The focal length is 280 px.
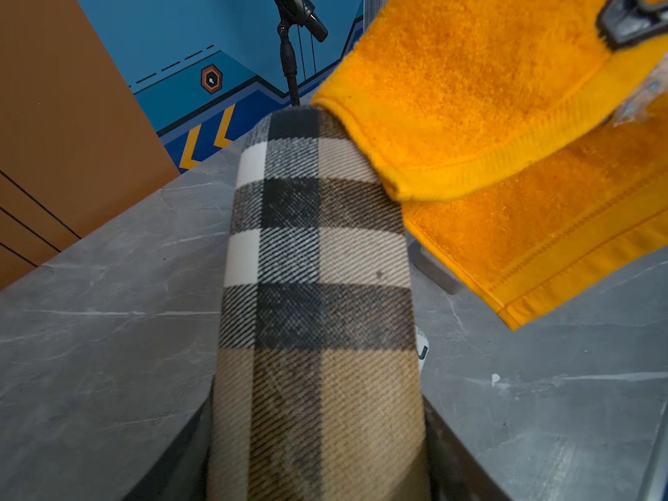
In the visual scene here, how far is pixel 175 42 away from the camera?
433 mm

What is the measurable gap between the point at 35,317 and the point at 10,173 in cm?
19.2

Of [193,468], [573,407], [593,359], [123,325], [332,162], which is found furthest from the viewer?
[123,325]

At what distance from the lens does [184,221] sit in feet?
1.518

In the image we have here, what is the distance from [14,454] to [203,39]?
23.18 inches

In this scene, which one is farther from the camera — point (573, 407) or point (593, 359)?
point (593, 359)

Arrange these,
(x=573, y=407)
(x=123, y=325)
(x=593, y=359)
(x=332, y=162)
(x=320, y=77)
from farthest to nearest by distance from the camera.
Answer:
(x=320, y=77) > (x=123, y=325) > (x=593, y=359) > (x=573, y=407) > (x=332, y=162)

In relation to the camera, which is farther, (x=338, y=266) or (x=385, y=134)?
(x=385, y=134)

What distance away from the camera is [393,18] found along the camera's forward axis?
112 millimetres

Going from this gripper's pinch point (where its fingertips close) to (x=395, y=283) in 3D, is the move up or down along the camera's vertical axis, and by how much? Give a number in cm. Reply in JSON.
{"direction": "up", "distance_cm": 4.0}

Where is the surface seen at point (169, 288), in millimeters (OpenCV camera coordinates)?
(-238, 51, 393)

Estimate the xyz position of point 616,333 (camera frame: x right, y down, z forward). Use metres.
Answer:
(0.316, 0.087, 0.336)

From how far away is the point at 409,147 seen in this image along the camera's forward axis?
0.335 feet

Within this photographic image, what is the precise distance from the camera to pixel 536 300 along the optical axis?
17.8 centimetres

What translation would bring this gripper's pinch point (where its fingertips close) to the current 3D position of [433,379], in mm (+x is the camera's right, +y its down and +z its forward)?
(114, 83, 220)

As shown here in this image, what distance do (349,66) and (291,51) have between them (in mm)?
435

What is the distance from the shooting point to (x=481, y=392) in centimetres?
30.8

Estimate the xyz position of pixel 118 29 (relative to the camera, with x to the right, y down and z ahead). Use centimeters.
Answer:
(-30.6, -29.4, 37.5)

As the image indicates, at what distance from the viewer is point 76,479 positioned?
27.7cm

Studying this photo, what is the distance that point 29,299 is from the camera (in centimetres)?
39.4

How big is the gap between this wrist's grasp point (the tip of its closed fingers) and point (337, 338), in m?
0.040

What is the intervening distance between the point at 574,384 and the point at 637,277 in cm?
17.3

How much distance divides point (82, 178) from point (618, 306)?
76.2cm

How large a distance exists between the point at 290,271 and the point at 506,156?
0.097 m

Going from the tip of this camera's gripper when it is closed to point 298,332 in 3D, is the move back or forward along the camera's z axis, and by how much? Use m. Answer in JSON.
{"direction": "back", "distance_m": 0.027}

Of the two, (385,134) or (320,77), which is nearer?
(385,134)

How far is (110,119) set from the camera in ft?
1.369
